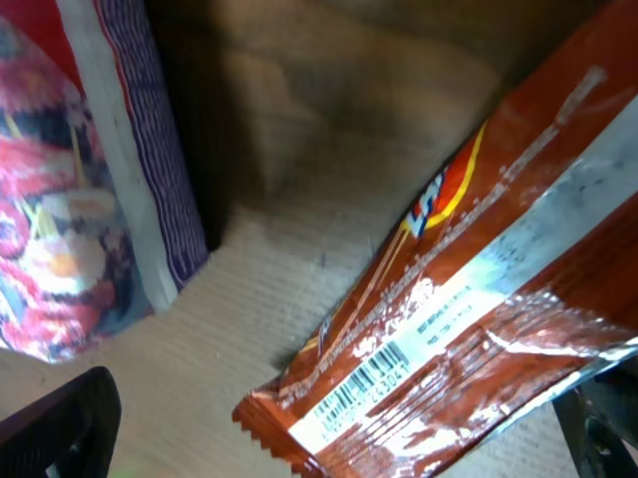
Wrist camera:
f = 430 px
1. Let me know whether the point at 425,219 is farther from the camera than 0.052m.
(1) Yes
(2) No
1
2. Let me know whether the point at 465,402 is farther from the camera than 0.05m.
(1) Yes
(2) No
1
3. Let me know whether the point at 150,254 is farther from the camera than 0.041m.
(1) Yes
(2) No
1
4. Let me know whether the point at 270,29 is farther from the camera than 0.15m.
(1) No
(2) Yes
1
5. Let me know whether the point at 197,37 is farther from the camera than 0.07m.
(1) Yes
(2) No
1
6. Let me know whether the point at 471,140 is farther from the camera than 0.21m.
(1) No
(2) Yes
1
